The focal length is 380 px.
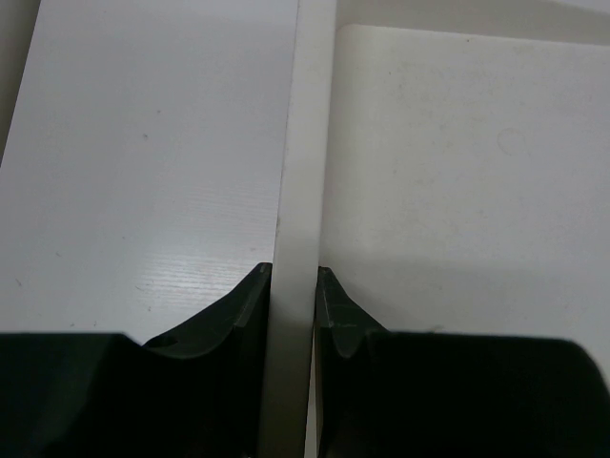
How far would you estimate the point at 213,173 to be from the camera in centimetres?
41.0

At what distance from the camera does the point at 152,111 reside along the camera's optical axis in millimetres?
422

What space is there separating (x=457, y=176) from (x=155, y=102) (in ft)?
1.230

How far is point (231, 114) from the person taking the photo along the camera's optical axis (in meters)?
0.424

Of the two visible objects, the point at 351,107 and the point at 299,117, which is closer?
the point at 299,117

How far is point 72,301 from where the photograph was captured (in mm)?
383

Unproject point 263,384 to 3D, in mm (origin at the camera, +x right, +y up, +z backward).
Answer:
(-12, -46, -112)

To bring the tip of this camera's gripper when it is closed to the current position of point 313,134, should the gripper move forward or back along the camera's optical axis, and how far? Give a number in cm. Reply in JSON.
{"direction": "back", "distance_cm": 2.1}

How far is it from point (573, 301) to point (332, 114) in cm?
12.8

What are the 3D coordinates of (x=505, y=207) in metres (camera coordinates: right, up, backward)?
(0.086, 0.011, -0.160)

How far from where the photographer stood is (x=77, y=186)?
0.405 metres

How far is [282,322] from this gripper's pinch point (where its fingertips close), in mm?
35

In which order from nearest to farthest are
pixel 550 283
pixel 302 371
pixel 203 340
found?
pixel 203 340 < pixel 302 371 < pixel 550 283

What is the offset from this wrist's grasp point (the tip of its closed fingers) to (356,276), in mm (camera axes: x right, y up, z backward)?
(27, -1, -3)

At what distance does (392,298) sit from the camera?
15.2cm

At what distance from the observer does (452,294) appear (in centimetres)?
15.3

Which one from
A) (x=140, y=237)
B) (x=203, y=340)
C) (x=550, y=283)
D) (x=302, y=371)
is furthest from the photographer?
(x=140, y=237)

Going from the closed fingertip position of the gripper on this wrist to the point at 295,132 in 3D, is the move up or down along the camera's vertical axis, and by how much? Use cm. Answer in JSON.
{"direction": "up", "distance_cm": 5.1}

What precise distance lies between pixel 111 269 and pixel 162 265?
0.053 m

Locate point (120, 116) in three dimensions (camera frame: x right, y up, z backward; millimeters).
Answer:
(-209, 131, -420)

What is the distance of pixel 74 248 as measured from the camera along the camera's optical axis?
393 mm

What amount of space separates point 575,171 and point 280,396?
0.156 meters

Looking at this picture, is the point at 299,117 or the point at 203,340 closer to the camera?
the point at 203,340

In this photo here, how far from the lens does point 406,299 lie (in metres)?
0.152

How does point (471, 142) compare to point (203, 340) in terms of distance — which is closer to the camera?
point (203, 340)

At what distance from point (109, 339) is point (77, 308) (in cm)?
41.2
